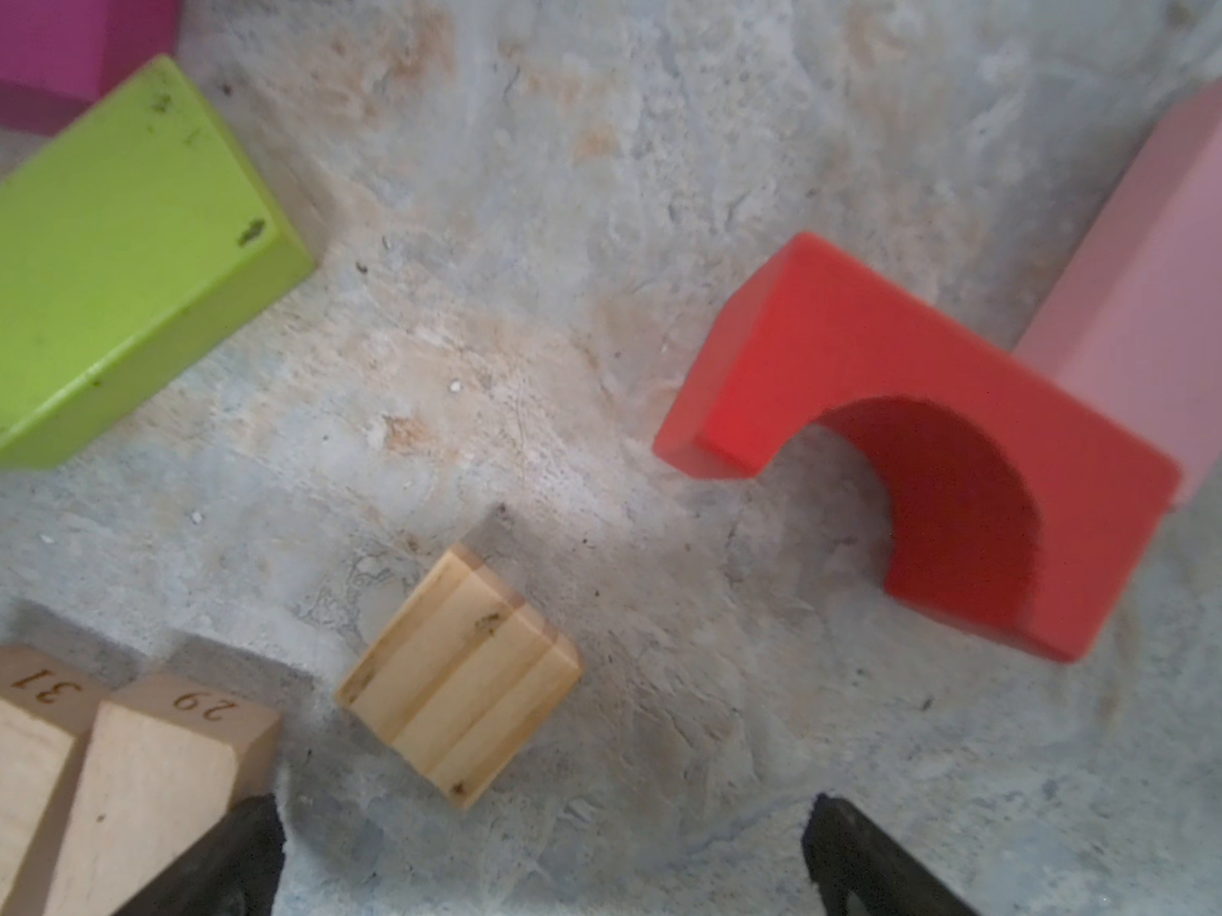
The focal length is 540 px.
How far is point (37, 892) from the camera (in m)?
0.096
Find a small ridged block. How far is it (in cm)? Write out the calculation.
Position in the image: (468, 669)
Edges: (396, 750), (525, 602)
Apparent span = sqrt((525 - 396)^2 + (750 - 602)^2) = 196 px
Real span: about 3.1 cm
Distance from the camera = focal length * real span / apparent span = 540 * 3.1 / 196 = 8.5 cm
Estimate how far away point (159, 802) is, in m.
0.089
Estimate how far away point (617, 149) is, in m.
0.097
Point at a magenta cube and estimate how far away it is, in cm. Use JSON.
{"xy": [29, 62], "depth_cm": 8.1}
